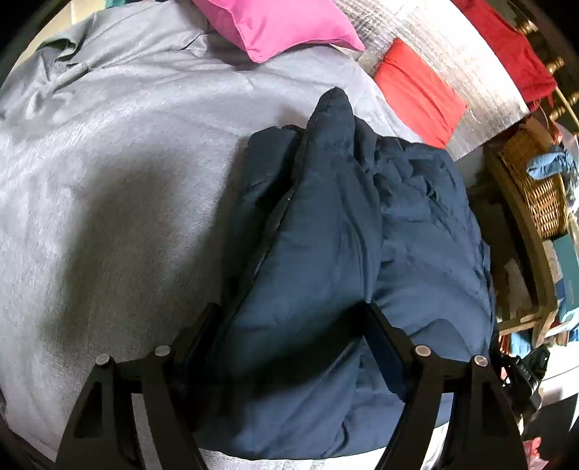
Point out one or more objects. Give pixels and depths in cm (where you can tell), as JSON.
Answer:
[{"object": "wicker basket", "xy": [535, 188]}, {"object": "grey bedsheet", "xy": [108, 188], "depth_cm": 11.3}]

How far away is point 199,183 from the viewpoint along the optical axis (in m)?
0.149

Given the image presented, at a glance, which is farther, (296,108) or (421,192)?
(296,108)

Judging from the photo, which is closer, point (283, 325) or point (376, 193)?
point (283, 325)

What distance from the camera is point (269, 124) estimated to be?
0.215 meters

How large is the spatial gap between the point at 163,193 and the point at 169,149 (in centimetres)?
4.4

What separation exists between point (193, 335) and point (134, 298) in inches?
2.22

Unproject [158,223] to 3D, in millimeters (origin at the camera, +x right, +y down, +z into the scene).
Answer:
(-84, -16, 125)

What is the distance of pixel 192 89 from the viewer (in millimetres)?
177

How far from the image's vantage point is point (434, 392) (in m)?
0.046

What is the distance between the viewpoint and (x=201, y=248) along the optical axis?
0.134 m

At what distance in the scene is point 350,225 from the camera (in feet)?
0.392

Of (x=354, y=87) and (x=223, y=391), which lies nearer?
(x=223, y=391)

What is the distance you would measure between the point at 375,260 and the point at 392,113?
540 millimetres

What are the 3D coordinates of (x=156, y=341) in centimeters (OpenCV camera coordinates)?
(-7.5, 5.3, 10.2)

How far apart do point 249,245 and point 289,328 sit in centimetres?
5.1

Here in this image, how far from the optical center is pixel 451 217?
6.91 inches

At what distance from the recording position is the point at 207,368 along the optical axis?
0.081 meters
